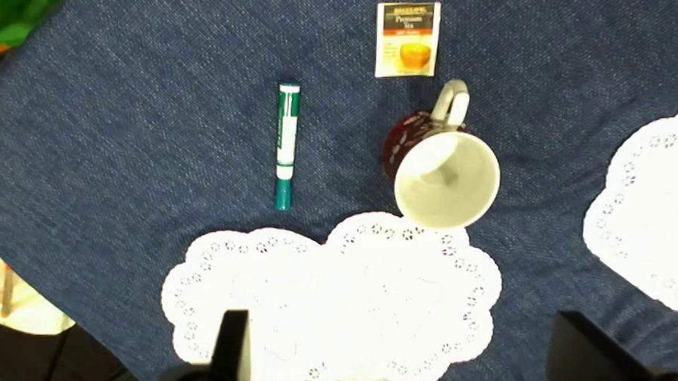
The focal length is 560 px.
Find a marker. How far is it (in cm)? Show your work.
Location: (287, 86)
Opposite edges: (285, 210), (289, 83)
Apparent size = √((289 - 285)² + (210 - 83)²) = 127 px
True size ≈ 13.3 cm
Distance = focal length · true size / apparent size = 560 · 13.3 / 127 = 58.6 cm
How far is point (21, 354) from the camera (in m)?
1.515
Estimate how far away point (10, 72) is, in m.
0.531
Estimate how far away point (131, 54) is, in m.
0.527
